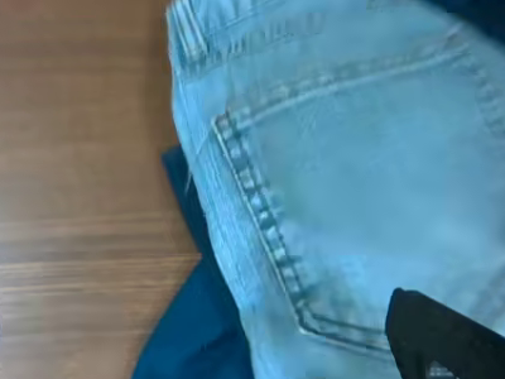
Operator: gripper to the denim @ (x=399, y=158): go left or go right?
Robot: right
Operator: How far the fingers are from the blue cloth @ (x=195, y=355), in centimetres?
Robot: roughly 13 centimetres
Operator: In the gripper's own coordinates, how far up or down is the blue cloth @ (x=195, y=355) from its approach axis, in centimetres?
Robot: down: 11 centimetres
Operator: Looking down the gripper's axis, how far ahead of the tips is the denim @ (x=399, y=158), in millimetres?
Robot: roughly 83 millimetres
